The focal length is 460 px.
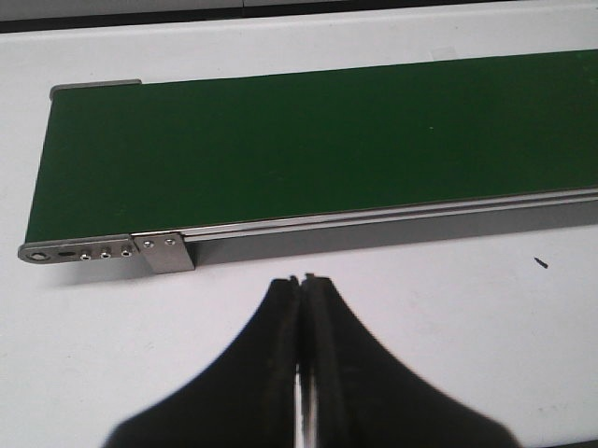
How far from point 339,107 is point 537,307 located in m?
0.237

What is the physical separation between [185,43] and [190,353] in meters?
0.357

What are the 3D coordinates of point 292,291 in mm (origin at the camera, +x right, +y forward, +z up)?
(-2, 110, -21)

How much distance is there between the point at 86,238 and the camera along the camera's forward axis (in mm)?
333

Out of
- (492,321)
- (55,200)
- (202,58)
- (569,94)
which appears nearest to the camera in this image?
(55,200)

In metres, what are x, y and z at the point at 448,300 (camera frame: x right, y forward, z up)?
(0.126, 0.387, -0.082)

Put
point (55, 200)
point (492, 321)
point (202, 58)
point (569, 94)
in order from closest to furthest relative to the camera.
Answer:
point (55, 200) < point (492, 321) < point (569, 94) < point (202, 58)

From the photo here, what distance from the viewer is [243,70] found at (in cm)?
52.0

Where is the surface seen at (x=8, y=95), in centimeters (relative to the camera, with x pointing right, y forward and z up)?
(-31.1, 49.3, 11.5)

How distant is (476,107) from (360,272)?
0.176 m

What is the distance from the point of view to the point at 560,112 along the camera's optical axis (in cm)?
40.1

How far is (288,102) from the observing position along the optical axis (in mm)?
404

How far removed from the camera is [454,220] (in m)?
0.427

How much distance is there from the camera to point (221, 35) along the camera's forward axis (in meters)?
0.547

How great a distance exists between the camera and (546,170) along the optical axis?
36.9cm

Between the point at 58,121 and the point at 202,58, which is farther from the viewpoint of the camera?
the point at 202,58

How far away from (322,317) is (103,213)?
11.58 inches

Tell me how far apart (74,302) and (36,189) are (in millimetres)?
98

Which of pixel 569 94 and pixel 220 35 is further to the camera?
pixel 220 35

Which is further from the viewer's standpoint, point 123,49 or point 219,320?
point 123,49

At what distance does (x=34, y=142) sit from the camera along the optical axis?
1.520 feet

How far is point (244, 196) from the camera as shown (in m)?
0.355

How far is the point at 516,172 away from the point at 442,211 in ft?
0.224
